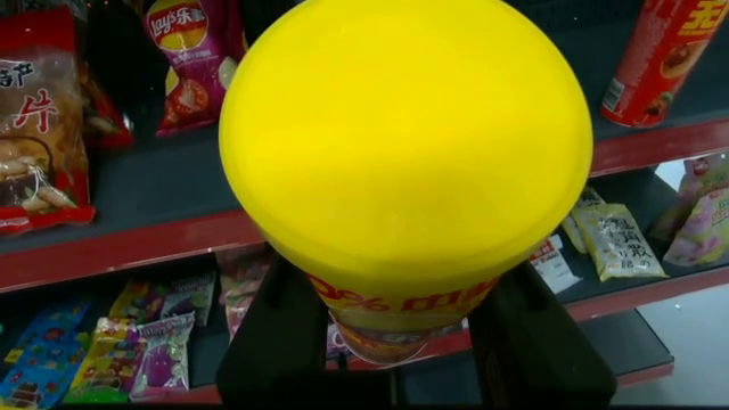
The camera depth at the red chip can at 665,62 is 38.3 centimetres.
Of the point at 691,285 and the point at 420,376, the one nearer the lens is the point at 691,285.
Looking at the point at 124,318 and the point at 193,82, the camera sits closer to the point at 193,82.
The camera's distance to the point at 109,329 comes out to 72.7 centimetres.
